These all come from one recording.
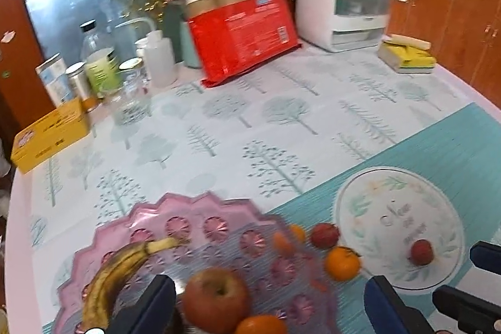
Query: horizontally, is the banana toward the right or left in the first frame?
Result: left
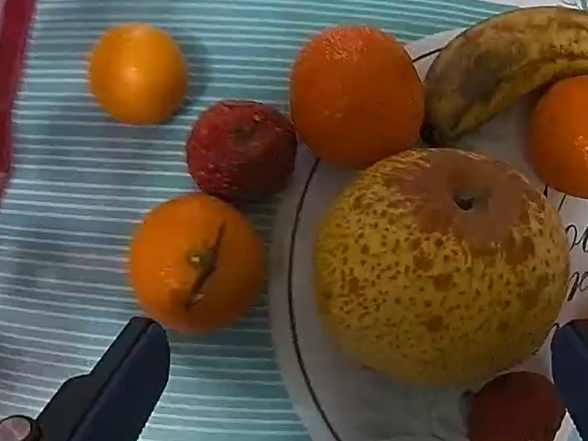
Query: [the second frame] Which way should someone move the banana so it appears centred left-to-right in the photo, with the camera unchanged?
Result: left
